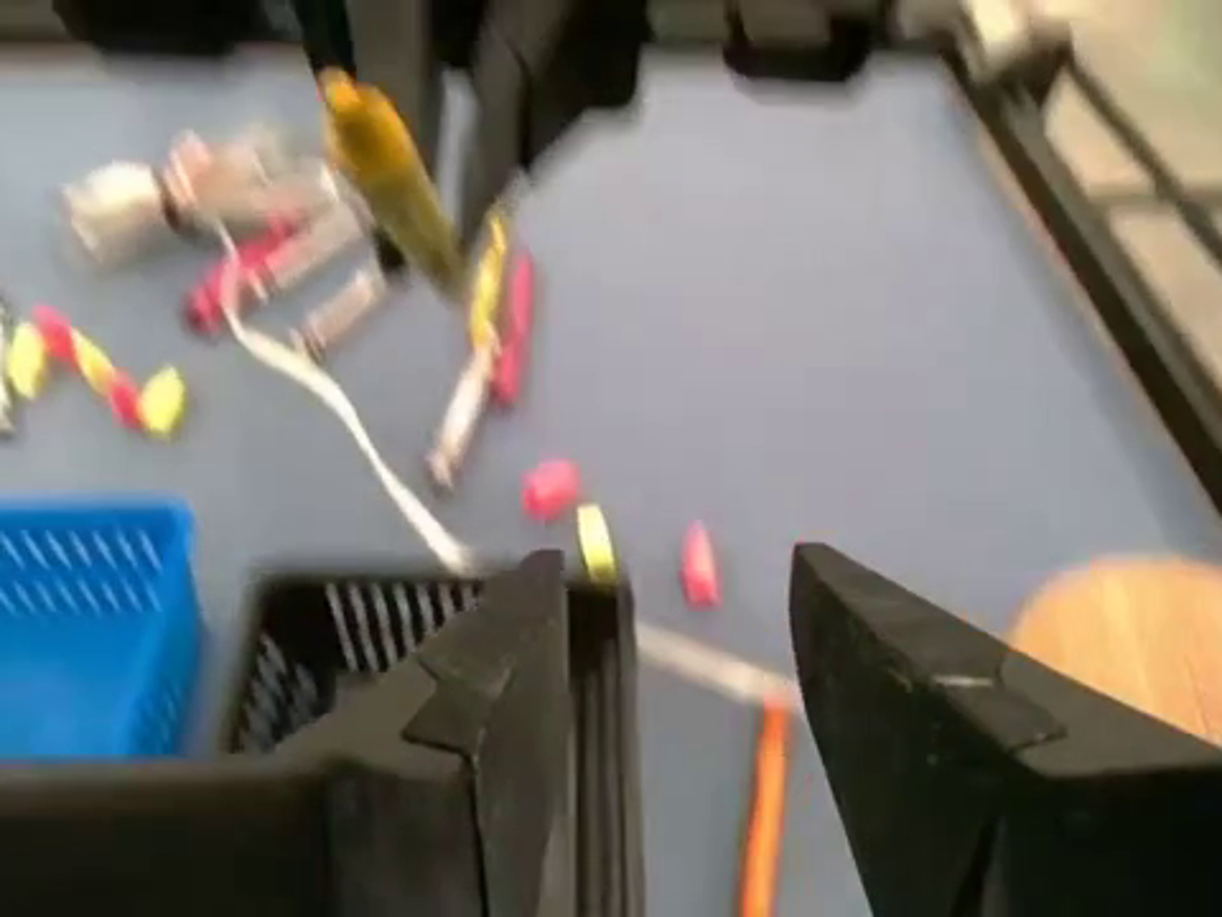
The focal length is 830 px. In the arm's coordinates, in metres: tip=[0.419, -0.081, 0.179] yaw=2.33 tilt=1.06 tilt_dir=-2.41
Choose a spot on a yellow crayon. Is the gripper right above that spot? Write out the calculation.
Yellow crayon: pixel (385, 164)
Going straight down, the gripper lands at: (609, 870)
Error right in the picture ≈ -0.036 m
Error up in the picture ≈ 0.026 m
Picture right, in the arm's axes = (cos(yaw), sin(yaw)) = (cos(2.33), sin(2.33)) = (-0.688, 0.725)
Picture up, in the arm's axes = (-sin(yaw), cos(yaw)) = (-0.725, -0.688)
Move = error right · picture right + error up · picture up = -0.036 · (-0.688, 0.725) + 0.026 · (-0.725, -0.688) = (0.006, -0.044) m
Target = tip + move = (0.419, -0.081) + (0.006, -0.044) = (0.425, -0.125) m
Distance to move = √(0.006² + (-0.044)²) = 0.044 m
Lined up (within 0.02 m)? 0.044 ≥ 0.02, so no
